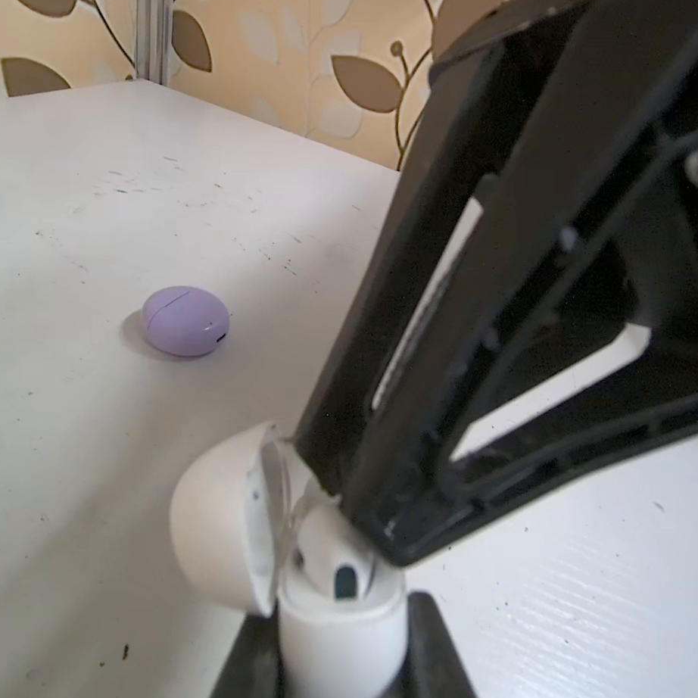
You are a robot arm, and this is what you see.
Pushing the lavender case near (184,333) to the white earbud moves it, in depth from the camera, closer
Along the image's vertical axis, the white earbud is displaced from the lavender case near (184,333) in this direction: down.
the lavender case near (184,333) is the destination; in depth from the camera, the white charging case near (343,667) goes farther
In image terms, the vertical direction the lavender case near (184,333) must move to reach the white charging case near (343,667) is down.
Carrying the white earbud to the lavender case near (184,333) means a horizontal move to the left in the frame.
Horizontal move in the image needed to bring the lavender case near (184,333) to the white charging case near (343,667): right.
